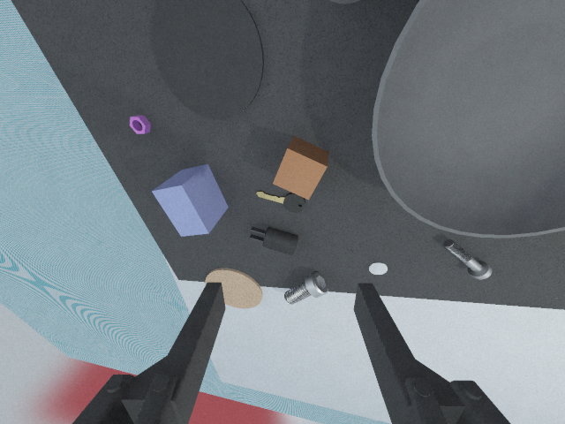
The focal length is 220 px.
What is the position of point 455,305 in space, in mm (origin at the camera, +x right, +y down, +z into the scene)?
(221, 120, 284)

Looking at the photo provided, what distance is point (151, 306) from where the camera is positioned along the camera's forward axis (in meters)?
2.34

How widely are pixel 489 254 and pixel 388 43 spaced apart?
0.23m

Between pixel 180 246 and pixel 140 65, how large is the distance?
0.23m

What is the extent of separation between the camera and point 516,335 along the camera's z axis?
0.29 meters

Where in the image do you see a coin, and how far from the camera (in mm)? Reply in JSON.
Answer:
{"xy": [378, 268], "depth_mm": 272}

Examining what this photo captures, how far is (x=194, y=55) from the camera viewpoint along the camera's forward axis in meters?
0.18

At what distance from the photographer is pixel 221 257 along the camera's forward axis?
1.067ft

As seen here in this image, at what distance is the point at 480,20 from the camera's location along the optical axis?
0.14 meters

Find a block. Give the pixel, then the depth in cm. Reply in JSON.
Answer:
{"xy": [192, 200], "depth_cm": 21.0}

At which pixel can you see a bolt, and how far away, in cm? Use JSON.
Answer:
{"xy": [308, 288], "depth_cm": 28.2}

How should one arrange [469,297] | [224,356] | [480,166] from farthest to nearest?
1. [224,356]
2. [469,297]
3. [480,166]

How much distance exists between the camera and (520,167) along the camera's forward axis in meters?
0.17

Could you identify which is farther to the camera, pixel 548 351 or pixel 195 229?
pixel 548 351

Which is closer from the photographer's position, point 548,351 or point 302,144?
point 302,144

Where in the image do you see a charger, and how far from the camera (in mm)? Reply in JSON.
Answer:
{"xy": [276, 239], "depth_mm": 257}

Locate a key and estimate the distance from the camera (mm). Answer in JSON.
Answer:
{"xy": [287, 200], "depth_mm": 242}

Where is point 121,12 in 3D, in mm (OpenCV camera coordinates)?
(-130, -160, 178)

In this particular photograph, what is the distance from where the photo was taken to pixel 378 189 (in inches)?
8.58

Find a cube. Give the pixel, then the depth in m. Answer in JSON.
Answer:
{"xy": [301, 168], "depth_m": 0.184}

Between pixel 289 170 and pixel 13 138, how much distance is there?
2.14 metres

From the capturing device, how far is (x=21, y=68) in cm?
113.0

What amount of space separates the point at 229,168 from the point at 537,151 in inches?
10.18
